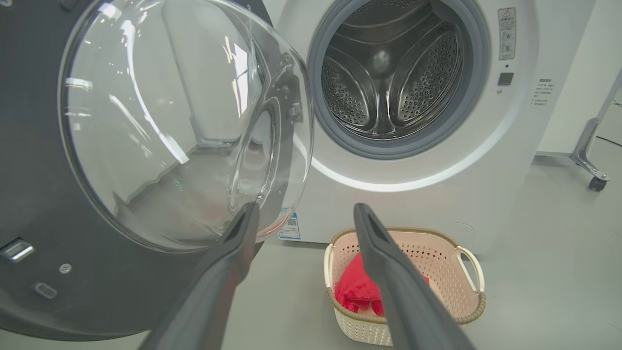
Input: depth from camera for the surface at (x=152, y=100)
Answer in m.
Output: 0.187 m
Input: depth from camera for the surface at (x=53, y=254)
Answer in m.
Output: 0.141 m
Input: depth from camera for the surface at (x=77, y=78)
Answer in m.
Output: 0.145 m
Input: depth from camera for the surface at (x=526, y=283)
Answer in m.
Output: 0.546 m
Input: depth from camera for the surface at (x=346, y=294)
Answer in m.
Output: 0.456 m
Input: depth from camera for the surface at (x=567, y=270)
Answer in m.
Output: 0.564 m
